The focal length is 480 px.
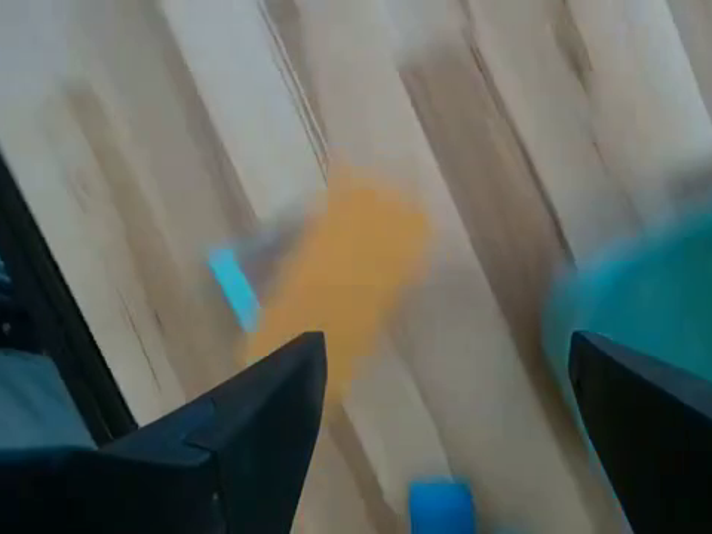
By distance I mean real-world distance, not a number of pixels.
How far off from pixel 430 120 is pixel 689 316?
159mm

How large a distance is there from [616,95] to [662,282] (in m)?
0.09

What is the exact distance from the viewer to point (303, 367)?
0.09 meters

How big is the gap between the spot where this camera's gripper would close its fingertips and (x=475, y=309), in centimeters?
13.0

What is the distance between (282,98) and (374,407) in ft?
0.51

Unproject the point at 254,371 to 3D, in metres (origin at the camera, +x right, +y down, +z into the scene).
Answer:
(-0.017, 0.018, 0.086)

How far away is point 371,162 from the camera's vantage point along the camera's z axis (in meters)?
0.23

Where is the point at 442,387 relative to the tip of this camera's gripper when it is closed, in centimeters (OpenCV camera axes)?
(2.1, 4.1, 12.9)

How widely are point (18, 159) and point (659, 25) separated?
0.31 m

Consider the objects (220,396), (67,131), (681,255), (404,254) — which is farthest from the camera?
(67,131)

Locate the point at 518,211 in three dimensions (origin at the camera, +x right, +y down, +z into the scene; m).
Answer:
(0.079, -0.027, 0.226)

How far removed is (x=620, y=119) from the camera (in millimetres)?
219

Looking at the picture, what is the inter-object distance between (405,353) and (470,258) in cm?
5.6

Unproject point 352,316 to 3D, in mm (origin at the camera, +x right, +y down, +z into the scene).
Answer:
(-1, 13, 130)

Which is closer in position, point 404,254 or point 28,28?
point 404,254

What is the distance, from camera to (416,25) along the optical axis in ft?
0.73

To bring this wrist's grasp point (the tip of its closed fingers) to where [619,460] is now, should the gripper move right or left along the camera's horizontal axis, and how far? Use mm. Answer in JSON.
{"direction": "right", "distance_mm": 25}

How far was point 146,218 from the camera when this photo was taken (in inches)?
9.44

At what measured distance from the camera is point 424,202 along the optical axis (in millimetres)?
229

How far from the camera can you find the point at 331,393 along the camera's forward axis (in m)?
0.13

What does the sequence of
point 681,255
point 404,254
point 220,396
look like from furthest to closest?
1. point 681,255
2. point 404,254
3. point 220,396

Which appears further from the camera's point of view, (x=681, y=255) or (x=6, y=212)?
(x=6, y=212)

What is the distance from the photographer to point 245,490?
0.228ft

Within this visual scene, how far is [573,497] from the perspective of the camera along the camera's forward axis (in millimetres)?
236

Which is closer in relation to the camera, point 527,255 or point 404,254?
point 404,254

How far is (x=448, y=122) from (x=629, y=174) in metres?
0.09

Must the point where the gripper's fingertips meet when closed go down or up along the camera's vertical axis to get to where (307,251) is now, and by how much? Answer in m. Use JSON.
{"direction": "up", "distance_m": 0.023}
